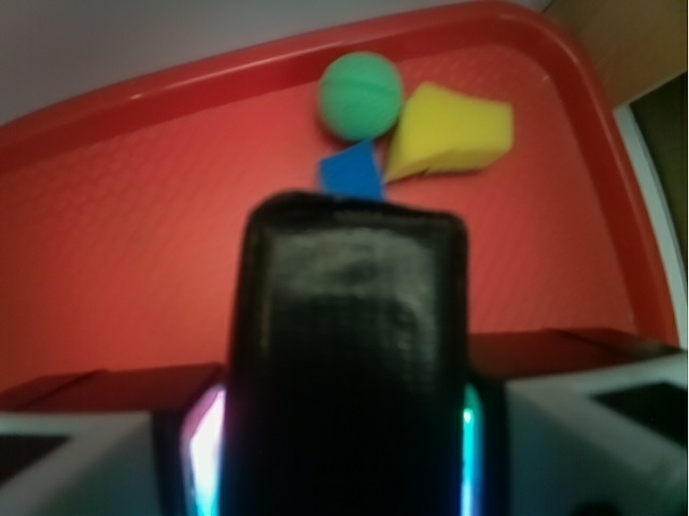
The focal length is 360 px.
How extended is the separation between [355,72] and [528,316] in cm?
15.5

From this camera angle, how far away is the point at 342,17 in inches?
7.07

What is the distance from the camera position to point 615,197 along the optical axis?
0.626ft

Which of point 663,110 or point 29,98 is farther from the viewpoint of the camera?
point 663,110

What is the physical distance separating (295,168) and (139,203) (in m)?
0.08

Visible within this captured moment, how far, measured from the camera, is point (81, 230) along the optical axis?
180 mm

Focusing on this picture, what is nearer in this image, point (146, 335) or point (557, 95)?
point (146, 335)

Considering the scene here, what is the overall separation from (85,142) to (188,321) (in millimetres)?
112

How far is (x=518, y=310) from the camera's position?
19.1 cm

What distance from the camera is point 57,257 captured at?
0.584ft

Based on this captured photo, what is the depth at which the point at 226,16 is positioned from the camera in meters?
0.16

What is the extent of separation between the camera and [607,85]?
0.602 ft

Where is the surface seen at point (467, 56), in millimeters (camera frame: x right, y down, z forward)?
(83, -122, 201)

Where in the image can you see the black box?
[350, 356]

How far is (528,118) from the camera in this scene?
200 millimetres

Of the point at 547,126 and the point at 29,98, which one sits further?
the point at 547,126

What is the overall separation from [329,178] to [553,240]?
133 millimetres

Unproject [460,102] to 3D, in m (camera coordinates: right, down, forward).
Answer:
(0.063, -0.076, 0.165)
